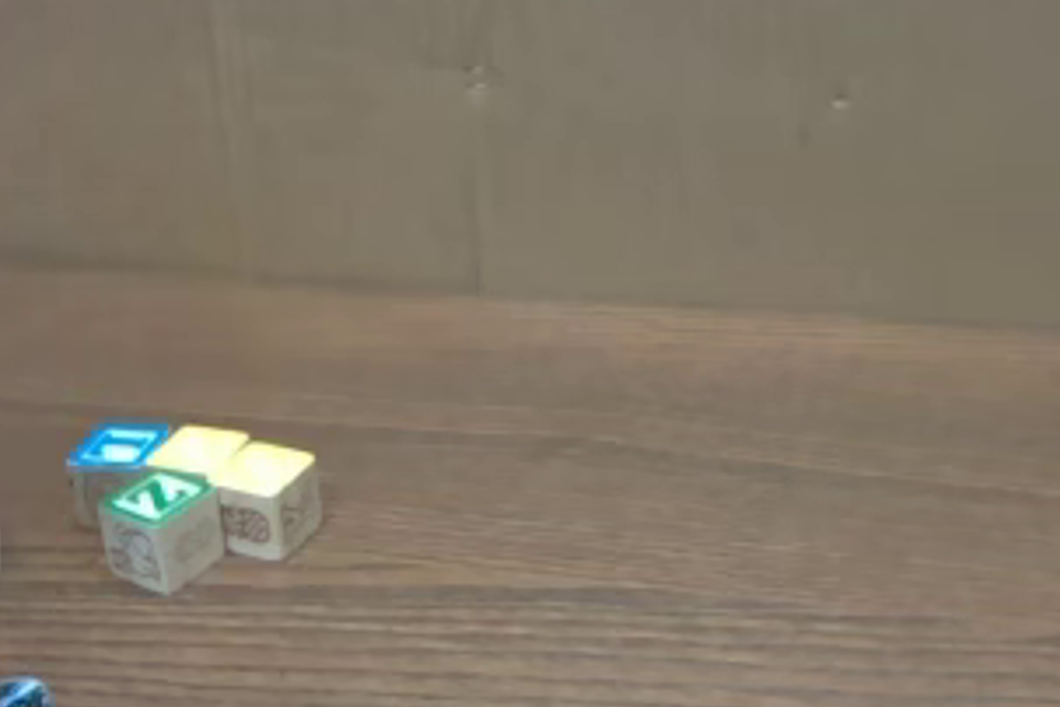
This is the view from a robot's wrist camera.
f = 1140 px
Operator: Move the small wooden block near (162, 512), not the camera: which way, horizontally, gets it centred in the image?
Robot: Right
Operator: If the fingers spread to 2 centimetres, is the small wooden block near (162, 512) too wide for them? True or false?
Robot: True
